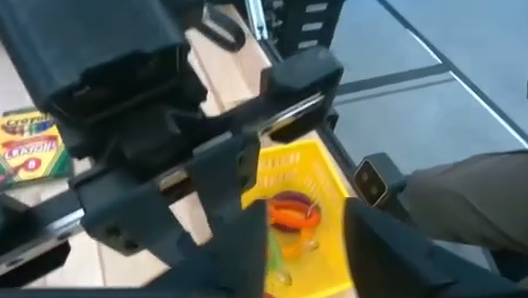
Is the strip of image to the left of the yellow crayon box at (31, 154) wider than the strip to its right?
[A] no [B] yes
A
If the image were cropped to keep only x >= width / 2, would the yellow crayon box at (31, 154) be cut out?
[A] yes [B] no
A
